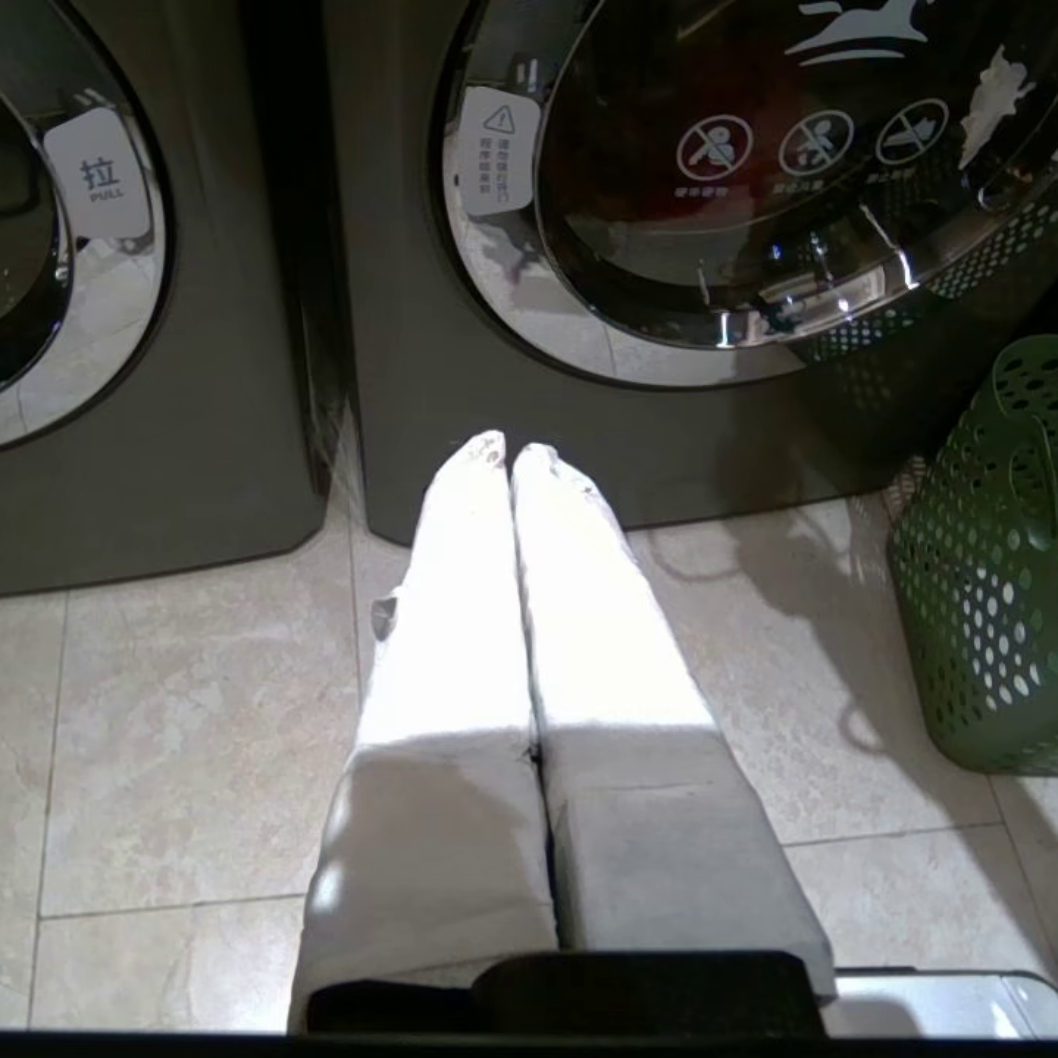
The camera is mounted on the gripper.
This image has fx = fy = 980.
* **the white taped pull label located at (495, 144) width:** 5.2 cm
